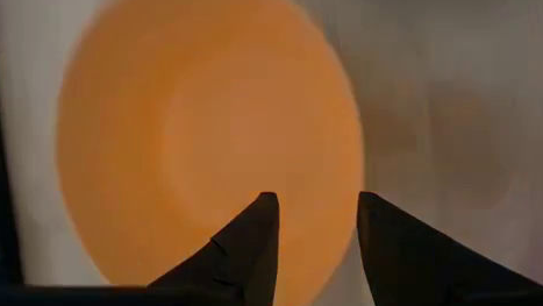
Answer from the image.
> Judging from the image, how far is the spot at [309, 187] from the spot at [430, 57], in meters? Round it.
0.09
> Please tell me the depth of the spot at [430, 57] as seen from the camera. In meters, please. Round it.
0.18
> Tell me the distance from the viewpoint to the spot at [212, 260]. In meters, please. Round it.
0.07
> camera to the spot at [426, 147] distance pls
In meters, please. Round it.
0.19
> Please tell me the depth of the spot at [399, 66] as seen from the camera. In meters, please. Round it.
0.19
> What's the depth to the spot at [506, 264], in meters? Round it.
0.18
